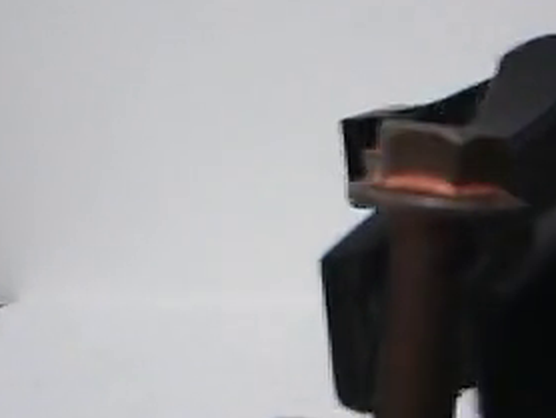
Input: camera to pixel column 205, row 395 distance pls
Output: 65.3 centimeters
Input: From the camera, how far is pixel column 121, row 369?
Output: 71.7 centimeters
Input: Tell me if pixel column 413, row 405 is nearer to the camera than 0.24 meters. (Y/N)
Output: Y
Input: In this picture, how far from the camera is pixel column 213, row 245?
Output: 79.4 centimeters
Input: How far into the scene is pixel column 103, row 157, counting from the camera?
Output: 79.4 centimeters
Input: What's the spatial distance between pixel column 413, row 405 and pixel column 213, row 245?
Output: 69.4 centimeters
